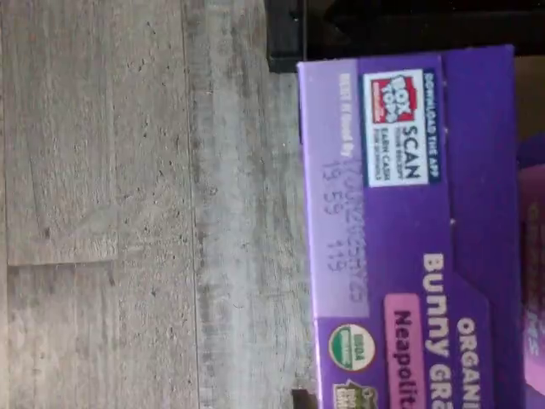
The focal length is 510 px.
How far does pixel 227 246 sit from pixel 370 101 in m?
0.28

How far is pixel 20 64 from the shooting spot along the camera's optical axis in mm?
398

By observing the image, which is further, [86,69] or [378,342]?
[86,69]

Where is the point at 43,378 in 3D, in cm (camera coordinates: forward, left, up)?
(38.4, 17.6, -12.2)

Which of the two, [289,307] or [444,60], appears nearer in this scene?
[444,60]

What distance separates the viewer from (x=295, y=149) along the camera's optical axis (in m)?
0.39

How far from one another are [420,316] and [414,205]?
0.02 metres

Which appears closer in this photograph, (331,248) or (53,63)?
(331,248)

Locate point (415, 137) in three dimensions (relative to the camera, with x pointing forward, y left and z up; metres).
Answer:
(0.109, -0.029, 0.016)

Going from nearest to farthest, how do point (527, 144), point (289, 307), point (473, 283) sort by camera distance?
point (473, 283) < point (527, 144) < point (289, 307)

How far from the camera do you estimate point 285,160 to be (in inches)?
15.28

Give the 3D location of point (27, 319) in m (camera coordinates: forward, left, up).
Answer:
(0.387, 0.189, -0.079)

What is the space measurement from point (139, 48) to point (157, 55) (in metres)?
0.01

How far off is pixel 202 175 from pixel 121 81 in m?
0.10

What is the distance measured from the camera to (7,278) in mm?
390

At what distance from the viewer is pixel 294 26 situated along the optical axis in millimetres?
315

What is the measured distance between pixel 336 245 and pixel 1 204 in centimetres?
36.1

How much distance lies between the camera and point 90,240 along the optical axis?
38.8cm

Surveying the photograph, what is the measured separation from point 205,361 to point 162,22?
25.8 cm

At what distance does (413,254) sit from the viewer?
4.30 inches

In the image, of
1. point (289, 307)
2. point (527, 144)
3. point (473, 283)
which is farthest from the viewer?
point (289, 307)

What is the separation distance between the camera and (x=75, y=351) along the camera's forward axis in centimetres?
38.4

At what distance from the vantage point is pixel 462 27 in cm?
25.5
